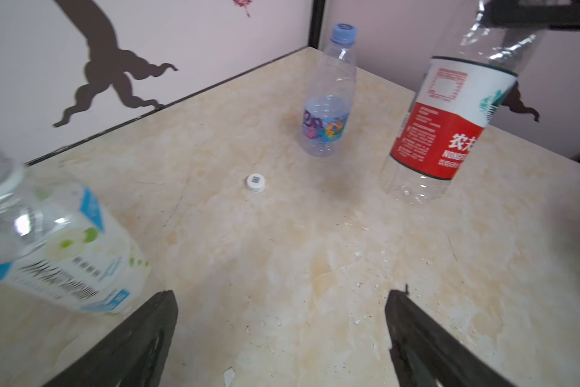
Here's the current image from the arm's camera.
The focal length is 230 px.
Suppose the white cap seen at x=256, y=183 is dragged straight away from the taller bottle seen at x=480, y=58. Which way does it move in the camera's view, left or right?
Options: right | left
left
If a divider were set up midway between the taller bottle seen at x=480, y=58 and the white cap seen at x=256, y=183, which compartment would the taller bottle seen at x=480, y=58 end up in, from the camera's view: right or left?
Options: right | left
right
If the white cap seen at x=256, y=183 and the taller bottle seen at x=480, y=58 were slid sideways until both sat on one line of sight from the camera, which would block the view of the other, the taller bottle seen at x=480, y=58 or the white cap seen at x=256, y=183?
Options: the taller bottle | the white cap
the taller bottle
